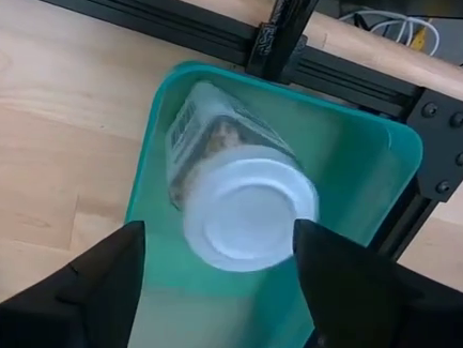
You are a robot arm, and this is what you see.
(1) Give the lateral move that would center the gripper on the white-lidded jar at pixel 244,211. [centimeters] Leave out the unit. Positive means right.
Solution: +0.8
(2) What's the range from the camera to the white-lidded jar at pixel 244,211? [centimeters] Leave out the unit.
Solution: 11.5
